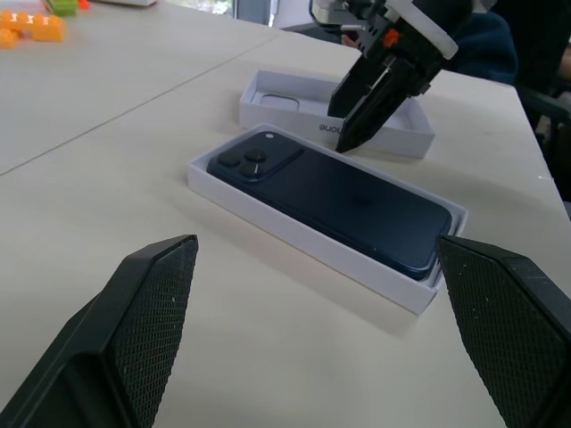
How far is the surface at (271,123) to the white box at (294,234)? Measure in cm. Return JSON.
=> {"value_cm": 14.1}
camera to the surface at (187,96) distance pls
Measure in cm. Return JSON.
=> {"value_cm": 34.1}
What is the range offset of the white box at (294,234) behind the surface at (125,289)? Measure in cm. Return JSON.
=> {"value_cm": 13.3}
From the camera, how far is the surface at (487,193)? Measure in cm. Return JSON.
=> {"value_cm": 28.8}
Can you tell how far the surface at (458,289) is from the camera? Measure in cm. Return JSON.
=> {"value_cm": 8.9}
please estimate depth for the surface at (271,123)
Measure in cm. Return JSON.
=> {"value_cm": 30.6}
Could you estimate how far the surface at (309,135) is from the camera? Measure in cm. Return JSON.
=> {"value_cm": 30.6}
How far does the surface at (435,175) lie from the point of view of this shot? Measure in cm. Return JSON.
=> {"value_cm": 29.6}
